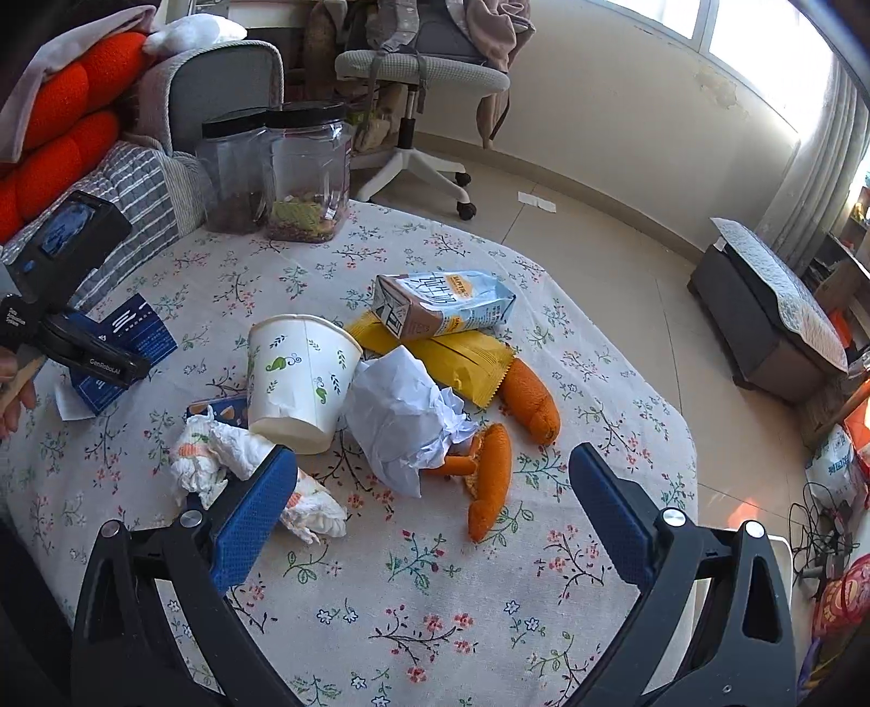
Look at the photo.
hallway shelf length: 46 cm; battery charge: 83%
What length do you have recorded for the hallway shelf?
The hallway shelf is recorded as 46 cm long.
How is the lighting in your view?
Daylit, with an overexposed window
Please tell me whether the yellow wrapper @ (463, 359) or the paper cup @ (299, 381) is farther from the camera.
yellow wrapper
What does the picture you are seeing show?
It shows a gripper over a flower-patterned tablecloth scattered with rubbish such as a paper cup, a carton, a wrapper and crumpled paper.
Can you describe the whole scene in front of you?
A table with a floral cloth holds a paper cup, a drink carton, a yellow wrapper, crumpled white paper, orange peel-like pieces and two clear jars with black lids. My two gripper fingers with blue pads reach in from the bottom, and another black device is held at the left. Behind the table are a wheeled chair, a tiled floor and a bright window with a curtain.
